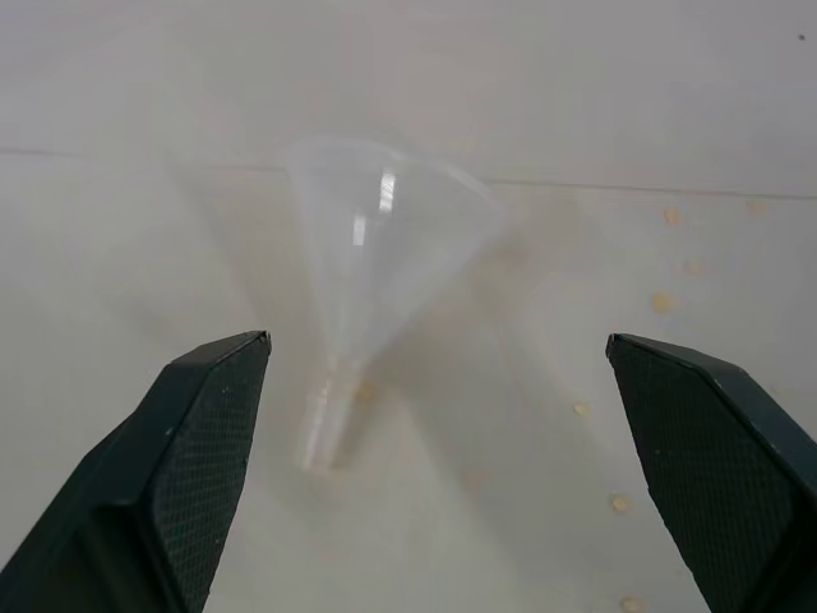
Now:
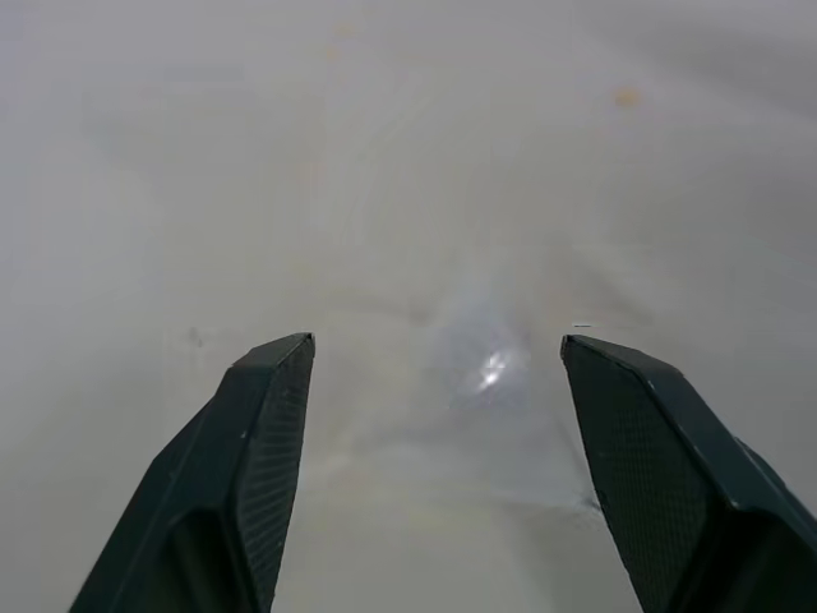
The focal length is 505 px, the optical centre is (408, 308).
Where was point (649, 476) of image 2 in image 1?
on the gripper
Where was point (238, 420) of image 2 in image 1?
on the gripper
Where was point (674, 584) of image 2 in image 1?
on the gripper
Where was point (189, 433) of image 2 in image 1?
on the gripper
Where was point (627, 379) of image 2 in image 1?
on the gripper
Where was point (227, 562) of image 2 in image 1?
on the gripper
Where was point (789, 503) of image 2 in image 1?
on the gripper
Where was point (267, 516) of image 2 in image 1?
on the gripper
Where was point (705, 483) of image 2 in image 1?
on the gripper
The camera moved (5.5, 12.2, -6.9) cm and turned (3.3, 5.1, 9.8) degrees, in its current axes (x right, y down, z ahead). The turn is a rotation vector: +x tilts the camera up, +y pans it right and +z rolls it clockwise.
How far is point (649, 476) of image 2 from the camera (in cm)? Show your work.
In image 1: it moves with the camera, so can't triangulate
Depth by eye ≈ 7.0 cm
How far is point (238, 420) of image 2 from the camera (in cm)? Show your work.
In image 1: it moves with the camera, so can't triangulate
Depth by eye ≈ 6.6 cm
